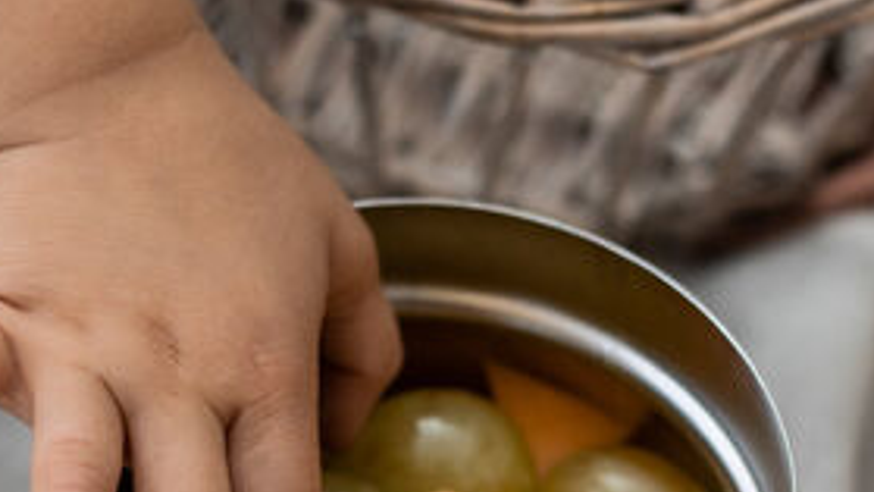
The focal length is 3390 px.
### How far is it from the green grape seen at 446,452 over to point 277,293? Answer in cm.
approximately 3.5cm

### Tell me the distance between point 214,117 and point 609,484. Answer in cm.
approximately 7.1cm

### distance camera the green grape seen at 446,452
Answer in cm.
approximately 44.4cm

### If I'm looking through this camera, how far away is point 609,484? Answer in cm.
approximately 44.7cm

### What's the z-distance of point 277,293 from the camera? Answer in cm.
approximately 42.4cm

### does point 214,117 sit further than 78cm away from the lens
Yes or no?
no

